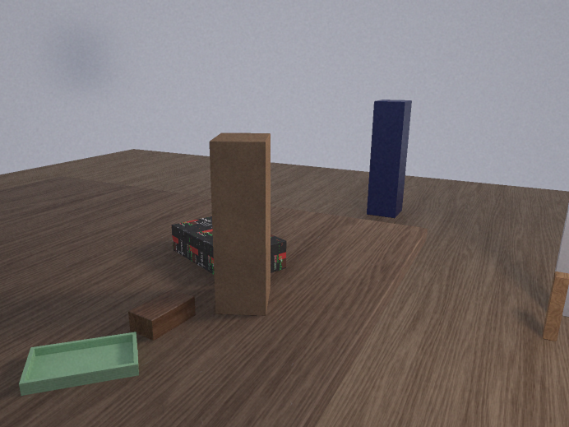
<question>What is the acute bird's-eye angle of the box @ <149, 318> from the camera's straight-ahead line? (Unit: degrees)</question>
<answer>31°</answer>
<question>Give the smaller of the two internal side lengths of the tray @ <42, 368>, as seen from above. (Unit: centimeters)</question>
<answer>6.3 centimeters</answer>
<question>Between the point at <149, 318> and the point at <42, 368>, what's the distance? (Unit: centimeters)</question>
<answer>13.0 centimeters</answer>
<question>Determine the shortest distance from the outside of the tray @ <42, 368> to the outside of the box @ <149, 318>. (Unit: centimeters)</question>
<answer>1.3 centimeters</answer>
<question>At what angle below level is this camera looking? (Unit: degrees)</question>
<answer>17°</answer>
